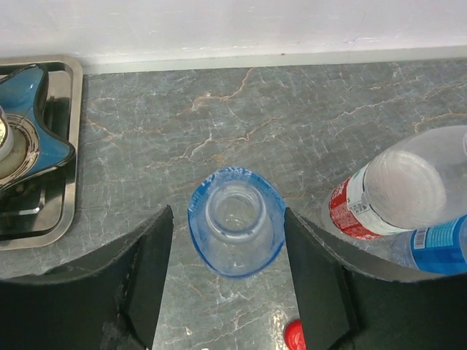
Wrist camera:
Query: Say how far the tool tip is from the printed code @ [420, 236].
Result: ~23.2cm
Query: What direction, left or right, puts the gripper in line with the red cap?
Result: Right
